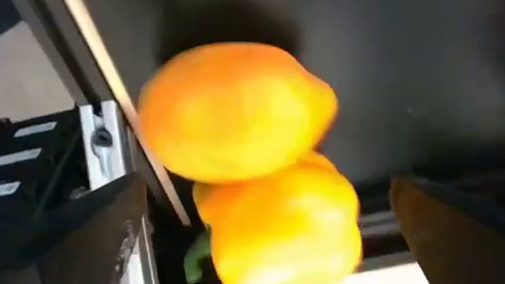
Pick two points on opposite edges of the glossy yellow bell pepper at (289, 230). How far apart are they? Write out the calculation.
Real size ≈ 7.1 cm
Endpoints: (210, 253), (358, 212)
Apparent size = √((358 − 210)² + (253 − 212)²) = 154 px
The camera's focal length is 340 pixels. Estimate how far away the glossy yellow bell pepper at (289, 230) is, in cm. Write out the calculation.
Distance from the camera = focal length × real size ÷ apparent size = 340 × 7.1 ÷ 154 = 15.7 cm
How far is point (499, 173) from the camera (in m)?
0.22
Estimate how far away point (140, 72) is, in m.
0.16
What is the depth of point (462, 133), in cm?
19.7
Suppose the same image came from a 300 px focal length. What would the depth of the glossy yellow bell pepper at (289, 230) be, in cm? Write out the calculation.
Distance from the camera = focal length × real size ÷ apparent size = 300 × 7.1 ÷ 154 = 13.8 cm
